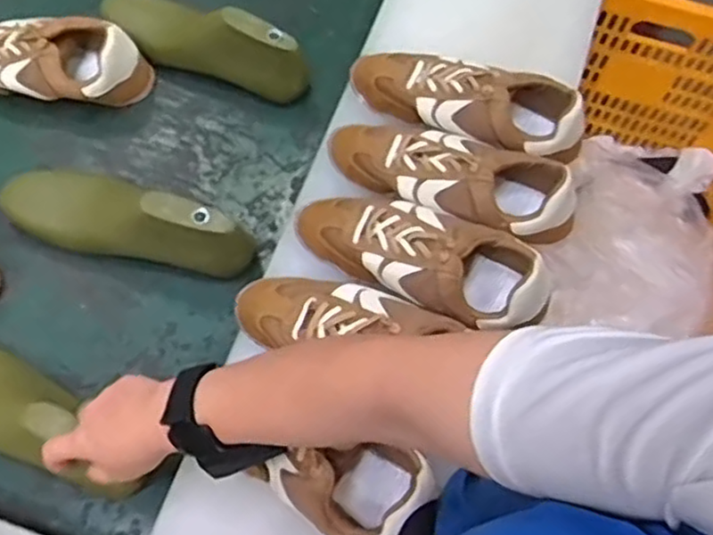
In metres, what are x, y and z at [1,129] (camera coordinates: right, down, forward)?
(-0.397, -0.154, 0.782)

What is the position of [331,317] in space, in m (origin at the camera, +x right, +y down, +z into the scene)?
(-0.022, 0.044, 0.613)

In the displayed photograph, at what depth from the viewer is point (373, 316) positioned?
1.954 feet

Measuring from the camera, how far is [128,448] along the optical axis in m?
0.518

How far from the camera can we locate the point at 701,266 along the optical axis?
111.4 cm

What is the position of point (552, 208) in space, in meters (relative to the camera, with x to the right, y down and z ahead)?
(0.179, -0.054, 0.641)

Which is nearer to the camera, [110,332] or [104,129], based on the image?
[110,332]

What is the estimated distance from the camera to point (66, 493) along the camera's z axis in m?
0.642

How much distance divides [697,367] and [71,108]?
73.1 cm

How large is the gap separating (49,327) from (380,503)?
370 millimetres

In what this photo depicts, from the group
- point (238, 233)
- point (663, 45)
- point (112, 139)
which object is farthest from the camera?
point (663, 45)

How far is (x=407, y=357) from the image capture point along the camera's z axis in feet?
1.230

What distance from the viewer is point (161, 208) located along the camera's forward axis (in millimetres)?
648

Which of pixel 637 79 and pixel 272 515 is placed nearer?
pixel 272 515

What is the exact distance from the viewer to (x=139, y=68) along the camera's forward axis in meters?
0.802

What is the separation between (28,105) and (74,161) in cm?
9.1

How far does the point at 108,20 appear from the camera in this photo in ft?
2.582

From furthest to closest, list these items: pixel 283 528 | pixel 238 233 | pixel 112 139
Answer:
1. pixel 112 139
2. pixel 238 233
3. pixel 283 528

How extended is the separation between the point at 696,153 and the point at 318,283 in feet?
2.937

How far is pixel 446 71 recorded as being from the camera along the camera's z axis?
2.334 ft

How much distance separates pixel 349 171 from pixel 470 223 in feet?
0.455

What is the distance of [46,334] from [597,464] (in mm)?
580

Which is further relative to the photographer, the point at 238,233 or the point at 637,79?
the point at 637,79
